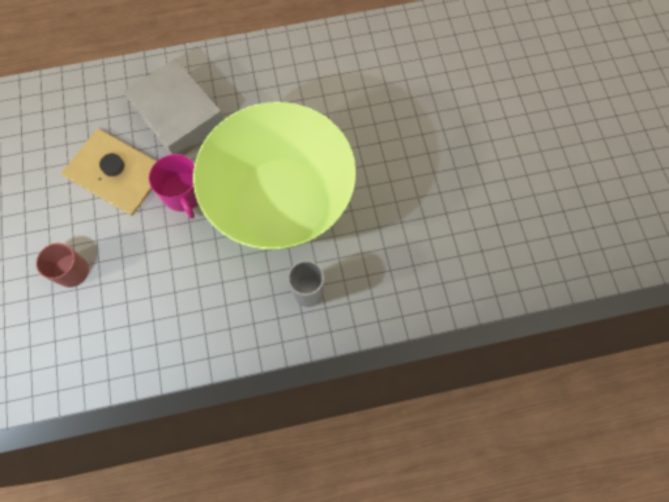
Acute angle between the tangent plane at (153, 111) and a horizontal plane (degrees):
0°
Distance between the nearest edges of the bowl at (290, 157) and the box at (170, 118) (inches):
3 inches
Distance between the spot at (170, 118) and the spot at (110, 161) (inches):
5 inches
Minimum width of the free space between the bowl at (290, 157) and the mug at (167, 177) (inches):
1 inch
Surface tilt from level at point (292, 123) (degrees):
68°
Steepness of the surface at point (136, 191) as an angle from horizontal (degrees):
1°
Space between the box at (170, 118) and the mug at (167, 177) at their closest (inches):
1 inch
